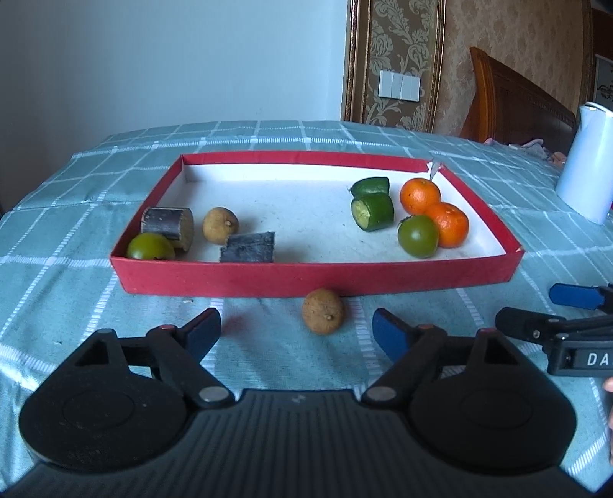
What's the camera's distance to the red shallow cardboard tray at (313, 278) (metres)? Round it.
~0.17 metres

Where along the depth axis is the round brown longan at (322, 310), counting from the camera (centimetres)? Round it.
~15 centimetres

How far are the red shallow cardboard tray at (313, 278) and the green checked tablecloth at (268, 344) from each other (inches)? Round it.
~2 inches

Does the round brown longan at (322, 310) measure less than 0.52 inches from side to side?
no

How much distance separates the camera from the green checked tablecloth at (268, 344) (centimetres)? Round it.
~16 centimetres

